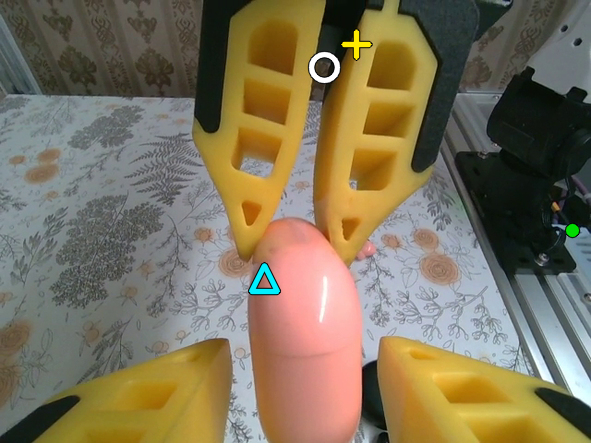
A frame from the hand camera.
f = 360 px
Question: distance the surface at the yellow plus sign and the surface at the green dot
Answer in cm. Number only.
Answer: 43.7

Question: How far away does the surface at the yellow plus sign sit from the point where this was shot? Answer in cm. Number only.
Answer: 8.2

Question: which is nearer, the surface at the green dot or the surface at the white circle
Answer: surface at the green dot

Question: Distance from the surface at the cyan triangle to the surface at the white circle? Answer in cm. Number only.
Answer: 61.8

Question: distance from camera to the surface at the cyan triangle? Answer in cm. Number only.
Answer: 7.6

